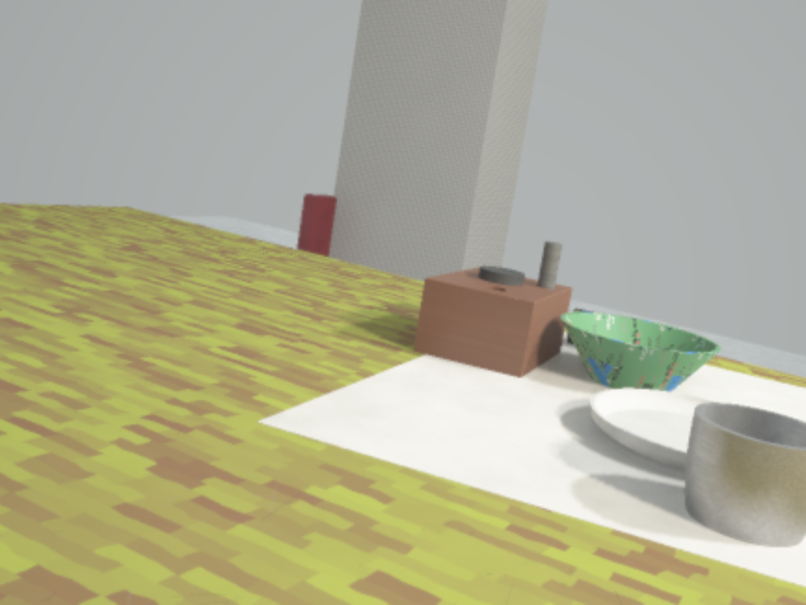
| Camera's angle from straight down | 80 deg |
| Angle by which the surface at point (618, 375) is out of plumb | 37 deg |
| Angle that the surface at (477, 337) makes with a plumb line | 0 deg |
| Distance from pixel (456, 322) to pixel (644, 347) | 141 millimetres |
